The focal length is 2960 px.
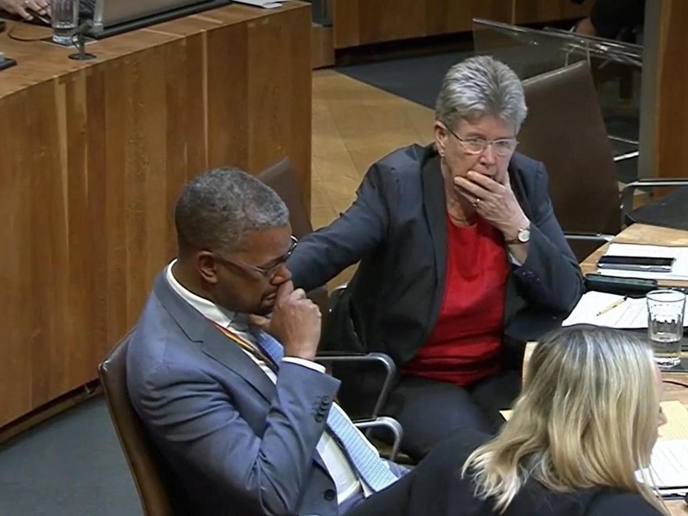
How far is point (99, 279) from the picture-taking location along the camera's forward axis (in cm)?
871

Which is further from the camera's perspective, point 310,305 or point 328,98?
point 328,98

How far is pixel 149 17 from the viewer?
9337mm

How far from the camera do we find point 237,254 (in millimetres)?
5269

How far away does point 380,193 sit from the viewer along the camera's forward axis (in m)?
6.82

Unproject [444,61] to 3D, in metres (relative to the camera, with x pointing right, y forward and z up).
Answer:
(0.58, 17.10, 1.14)

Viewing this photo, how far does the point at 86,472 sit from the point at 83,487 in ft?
0.57

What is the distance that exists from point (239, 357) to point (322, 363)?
4.74 feet

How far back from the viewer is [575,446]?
414 cm

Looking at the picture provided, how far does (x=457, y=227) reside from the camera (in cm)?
680

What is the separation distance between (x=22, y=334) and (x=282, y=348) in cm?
261

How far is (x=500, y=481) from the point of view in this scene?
4138mm

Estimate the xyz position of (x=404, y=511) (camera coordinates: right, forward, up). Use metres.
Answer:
(0.09, 4.46, -0.38)

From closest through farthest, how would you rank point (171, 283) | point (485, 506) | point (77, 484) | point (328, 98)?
point (485, 506), point (171, 283), point (77, 484), point (328, 98)

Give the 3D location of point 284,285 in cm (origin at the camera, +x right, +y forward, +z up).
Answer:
(-11, 546, -5)

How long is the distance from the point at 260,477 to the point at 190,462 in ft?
0.40

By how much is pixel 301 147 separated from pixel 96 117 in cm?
190

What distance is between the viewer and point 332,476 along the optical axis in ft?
18.1

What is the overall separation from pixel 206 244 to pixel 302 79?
4883 millimetres

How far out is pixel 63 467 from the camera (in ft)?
27.2

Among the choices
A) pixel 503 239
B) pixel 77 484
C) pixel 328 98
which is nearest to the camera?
pixel 503 239

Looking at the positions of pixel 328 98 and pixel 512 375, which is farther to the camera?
pixel 328 98

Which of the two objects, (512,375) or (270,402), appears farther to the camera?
(512,375)
